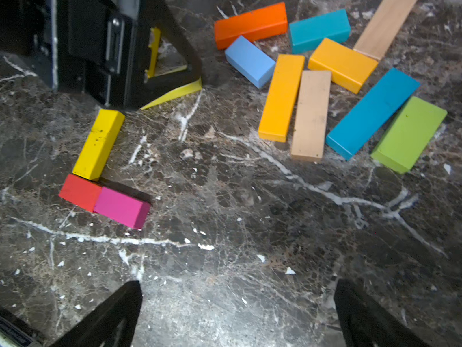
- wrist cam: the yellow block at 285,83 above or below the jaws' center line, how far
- up: 3.1 in
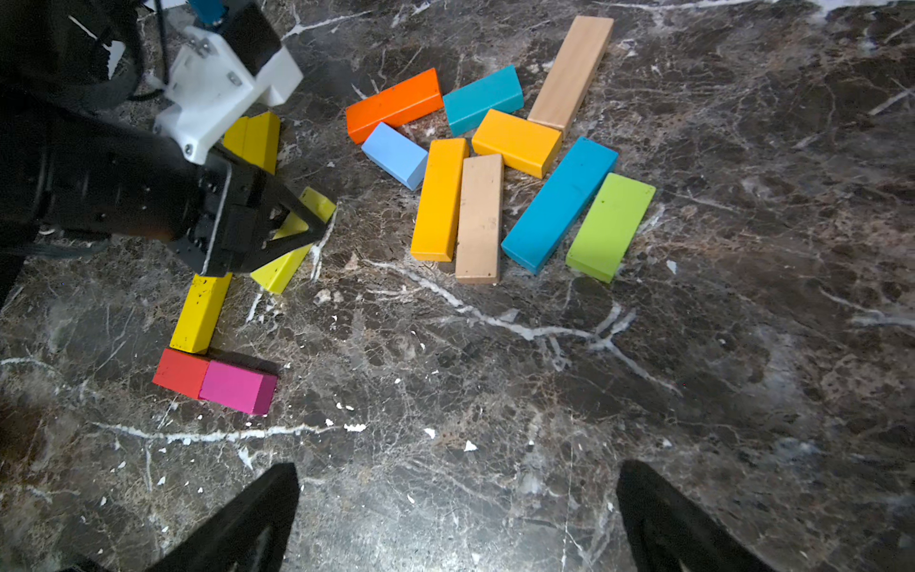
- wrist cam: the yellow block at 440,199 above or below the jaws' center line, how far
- up: 1.5 in
